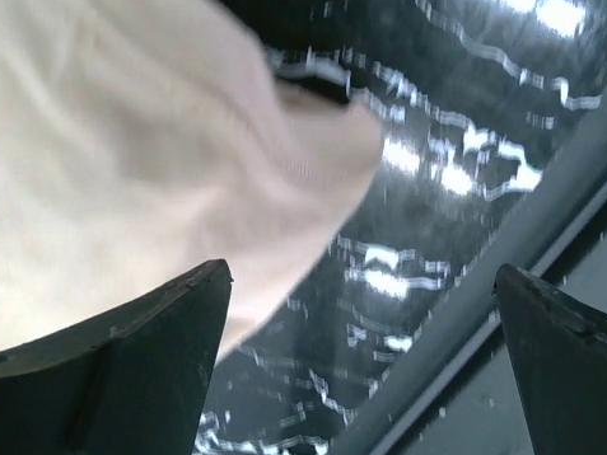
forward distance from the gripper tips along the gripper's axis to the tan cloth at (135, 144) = 4.6 centimeters
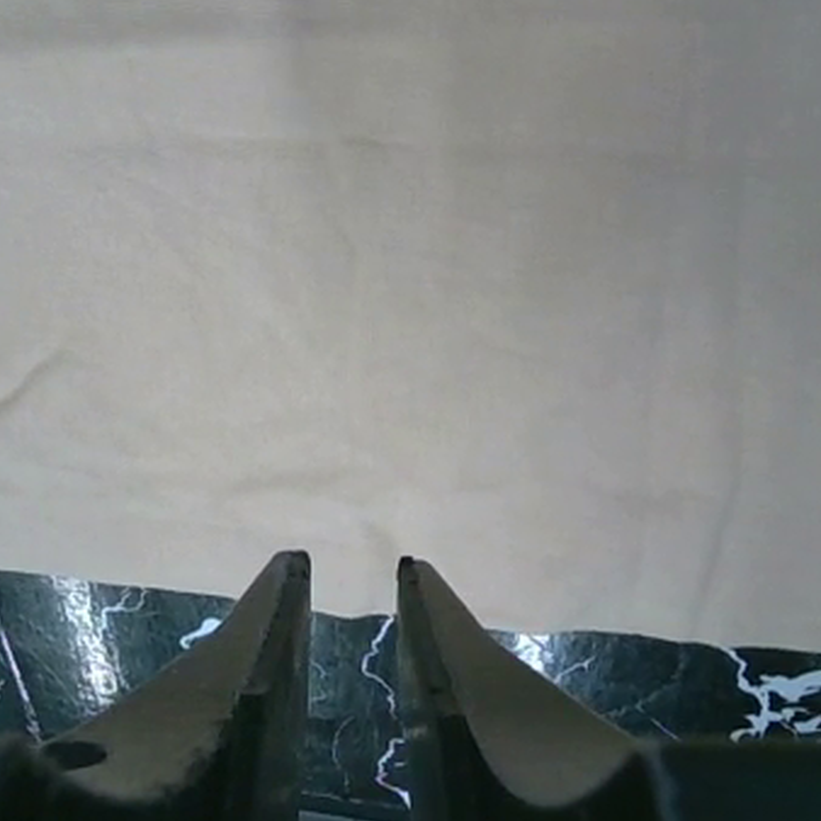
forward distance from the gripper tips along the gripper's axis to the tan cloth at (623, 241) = 7.2 centimeters
